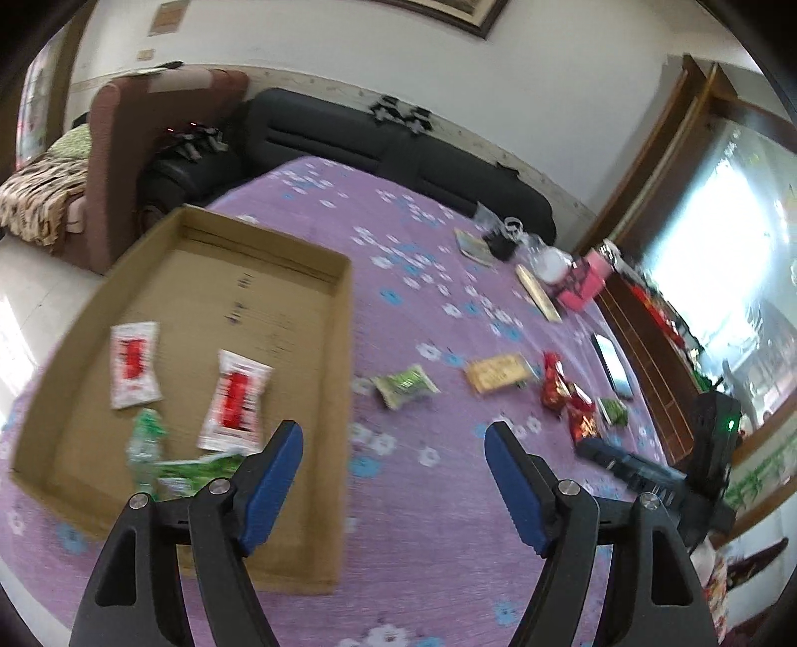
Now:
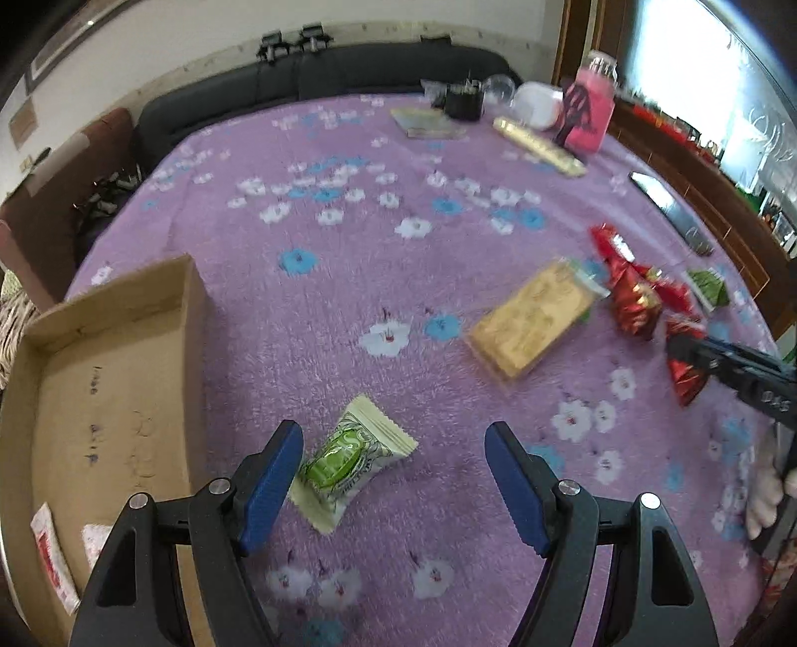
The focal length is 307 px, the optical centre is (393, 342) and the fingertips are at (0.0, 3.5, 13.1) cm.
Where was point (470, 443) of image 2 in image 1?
[456, 407]
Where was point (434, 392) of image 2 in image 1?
[446, 381]
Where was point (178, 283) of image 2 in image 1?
[336, 270]
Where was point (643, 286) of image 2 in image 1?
[561, 383]
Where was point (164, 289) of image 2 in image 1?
[322, 266]
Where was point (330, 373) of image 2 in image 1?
[401, 352]
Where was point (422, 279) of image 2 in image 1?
[450, 336]
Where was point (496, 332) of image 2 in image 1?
[479, 370]
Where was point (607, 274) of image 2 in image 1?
[544, 374]
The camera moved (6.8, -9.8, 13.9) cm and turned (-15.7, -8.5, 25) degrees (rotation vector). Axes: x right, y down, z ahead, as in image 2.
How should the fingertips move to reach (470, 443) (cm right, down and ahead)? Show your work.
Match in image 1: (456, 407)
Lens distortion: small
Without the rotation = (456, 407) rotated by (15.7, 8.5, -25) degrees = (508, 281)
Shift in y = 281 - 443 = -162 px
Pixels from centre = 281 - 342 = -61 px
Depth = (focal length * move down - pixels from centre * move ahead) / shift = (307 * (-9.8) - (-61) * 13.9) / (-162) = (-3008.6 - (-847.9)) / (-162) = -2160.7 / (-162) = 13.3 cm
Right of the camera ≈ 3.5 cm
Down from the camera ≈ 4.7 cm
From the fingertips = (right, down, depth) - fingertips = (3.5, 4.7, 13.3) - (0.0, 3.5, 13.1) = (3.5, 1.2, 0.2) cm
Would closing now pinch that exact spot? maybe
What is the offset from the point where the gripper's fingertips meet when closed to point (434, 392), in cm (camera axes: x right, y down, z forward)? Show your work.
Match in image 1: (446, 381)
Lens distortion: small
Without the rotation = (446, 381) rotated by (15.7, 8.5, -25) degrees = (488, 261)
Shift in y = 261 - 392 = -131 px
Pixels from centre = 261 - 342 = -81 px
Depth = (focal length * move down - pixels from centre * move ahead) / shift = (307 * (-9.8) - (-81) * 13.9) / (-131) = (-3008.6 - (-1125.9)) / (-131) = -1882.7 / (-131) = 14.4 cm
Right of the camera = (x - centre x) * depth / focal length = (434 - 393) * 14.4 / 307 = 1.9 cm
Down from the camera = (y - centre y) * depth / focal length = (392 - 342) * 14.4 / 307 = 2.3 cm
From the fingertips = (right, down, depth) - fingertips = (1.9, 2.3, 14.4) - (0.0, 3.5, 13.1) = (1.9, -1.2, 1.3) cm
Would closing now pinch that exact spot? no
